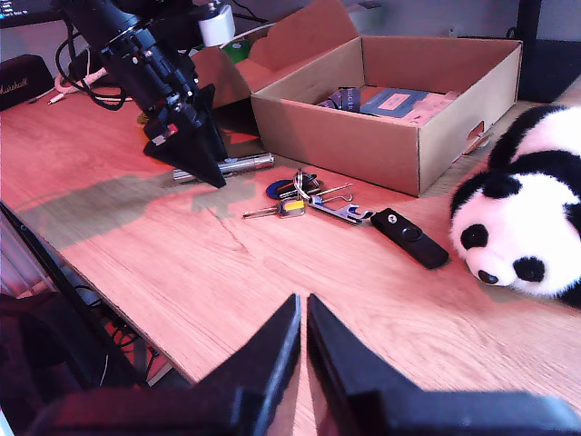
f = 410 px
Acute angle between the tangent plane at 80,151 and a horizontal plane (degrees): 0
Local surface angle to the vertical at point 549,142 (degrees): 62
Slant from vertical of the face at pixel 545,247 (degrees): 25
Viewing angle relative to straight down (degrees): 53
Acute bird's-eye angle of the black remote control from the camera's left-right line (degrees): 61
